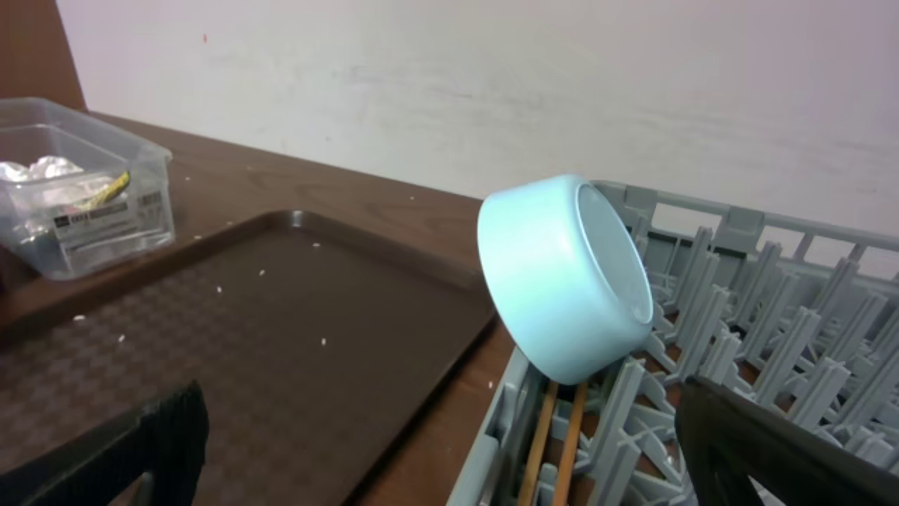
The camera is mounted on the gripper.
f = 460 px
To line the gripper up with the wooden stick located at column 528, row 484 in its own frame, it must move 5.8 inches down.
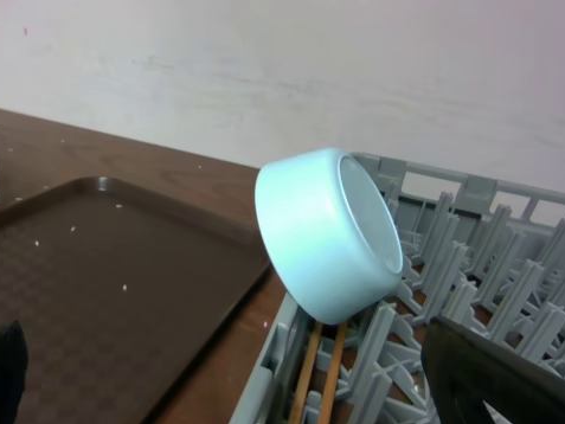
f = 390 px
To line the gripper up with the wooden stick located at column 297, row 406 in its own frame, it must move 5.8 inches down.
